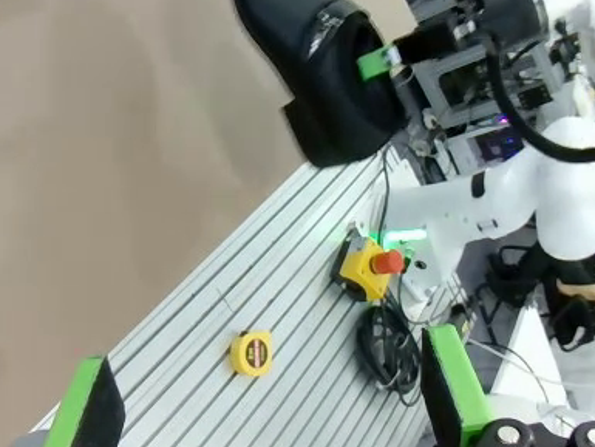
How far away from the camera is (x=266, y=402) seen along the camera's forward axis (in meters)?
0.764

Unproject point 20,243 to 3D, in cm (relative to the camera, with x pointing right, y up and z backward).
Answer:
(-22.3, -1.8, -41.7)

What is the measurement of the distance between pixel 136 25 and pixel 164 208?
19.1 centimetres

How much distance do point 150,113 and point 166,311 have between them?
258 mm

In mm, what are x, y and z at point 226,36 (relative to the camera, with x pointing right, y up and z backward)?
(-82, 218, -629)

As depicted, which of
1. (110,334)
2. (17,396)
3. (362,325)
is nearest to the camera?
(17,396)

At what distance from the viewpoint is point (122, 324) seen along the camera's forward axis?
1.559 feet

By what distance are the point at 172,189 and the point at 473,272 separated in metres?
2.620

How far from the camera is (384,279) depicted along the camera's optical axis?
898 millimetres

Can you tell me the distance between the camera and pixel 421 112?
2.963 meters

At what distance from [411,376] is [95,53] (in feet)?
2.471

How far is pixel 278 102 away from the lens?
0.676m

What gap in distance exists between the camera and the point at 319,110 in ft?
1.666

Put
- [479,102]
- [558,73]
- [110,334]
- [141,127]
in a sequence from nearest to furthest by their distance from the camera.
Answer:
[110,334], [141,127], [558,73], [479,102]

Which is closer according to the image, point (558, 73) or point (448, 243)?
point (448, 243)

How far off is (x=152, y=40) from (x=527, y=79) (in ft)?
8.098

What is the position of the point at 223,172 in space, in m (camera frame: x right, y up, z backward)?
(-0.079, 0.054, -0.593)

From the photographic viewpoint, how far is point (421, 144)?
2908 mm

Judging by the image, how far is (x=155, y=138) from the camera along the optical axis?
534mm

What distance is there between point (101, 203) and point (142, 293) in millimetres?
90

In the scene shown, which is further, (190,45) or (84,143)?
(190,45)

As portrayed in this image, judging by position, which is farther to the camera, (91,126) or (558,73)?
(558,73)

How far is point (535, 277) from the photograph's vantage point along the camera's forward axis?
9.509 ft
